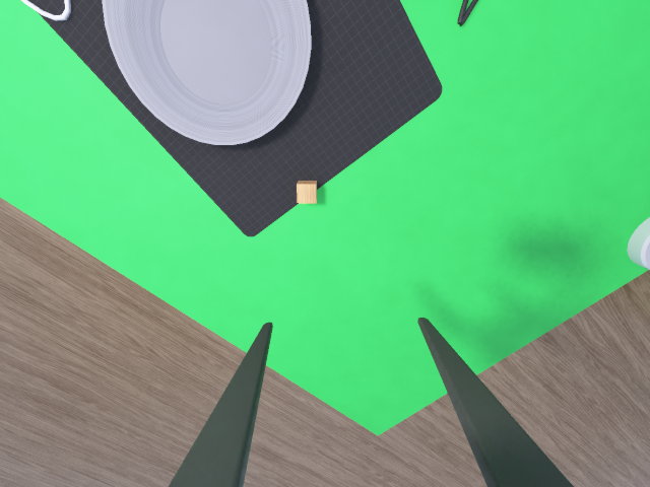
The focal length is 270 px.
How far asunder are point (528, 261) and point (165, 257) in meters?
0.536

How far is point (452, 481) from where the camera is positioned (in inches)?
73.40

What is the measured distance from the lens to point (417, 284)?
41.1 centimetres

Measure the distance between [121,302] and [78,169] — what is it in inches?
47.00

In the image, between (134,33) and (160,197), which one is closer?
(134,33)

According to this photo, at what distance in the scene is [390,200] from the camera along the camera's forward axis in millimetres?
358

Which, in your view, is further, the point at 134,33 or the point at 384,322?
the point at 384,322

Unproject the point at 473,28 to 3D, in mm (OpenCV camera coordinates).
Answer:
(158, -228, 283)

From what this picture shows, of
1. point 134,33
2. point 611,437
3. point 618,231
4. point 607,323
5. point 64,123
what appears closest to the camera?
point 134,33

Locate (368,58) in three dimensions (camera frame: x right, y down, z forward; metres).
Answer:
(0.047, -0.204, 0.293)

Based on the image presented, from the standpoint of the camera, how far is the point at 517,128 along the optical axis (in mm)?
321

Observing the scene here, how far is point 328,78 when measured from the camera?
301mm

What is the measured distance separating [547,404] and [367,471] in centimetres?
121.1

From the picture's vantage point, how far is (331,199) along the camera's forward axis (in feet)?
1.175

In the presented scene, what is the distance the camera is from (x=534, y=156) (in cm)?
33.4

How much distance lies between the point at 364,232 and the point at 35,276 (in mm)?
1619

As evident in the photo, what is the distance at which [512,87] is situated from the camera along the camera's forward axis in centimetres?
30.4
